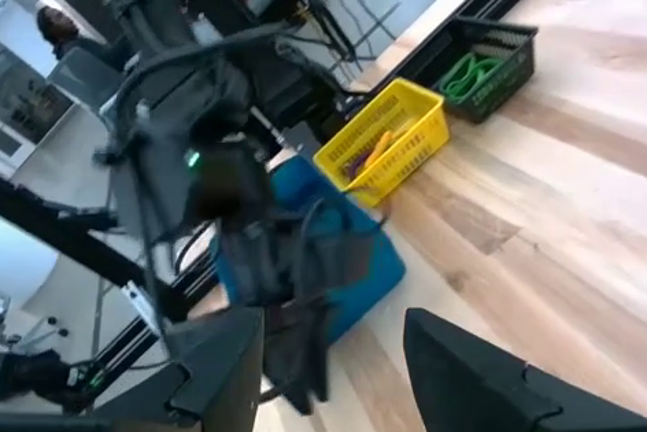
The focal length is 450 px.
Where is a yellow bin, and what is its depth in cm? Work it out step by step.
Location: (406, 104)
Edge pixels: (338, 187), (437, 94)
Size in the image = √((437 - 338)² + (187 - 94)²) = 136 px
Real size ≈ 17.5 cm
Depth = focal length × real size / size in the image = 450 × 17.5 / 136 = 57.9 cm
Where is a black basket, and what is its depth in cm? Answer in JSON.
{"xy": [498, 40], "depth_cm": 53.0}
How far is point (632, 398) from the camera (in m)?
0.29
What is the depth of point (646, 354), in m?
0.30
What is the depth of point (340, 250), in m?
0.30
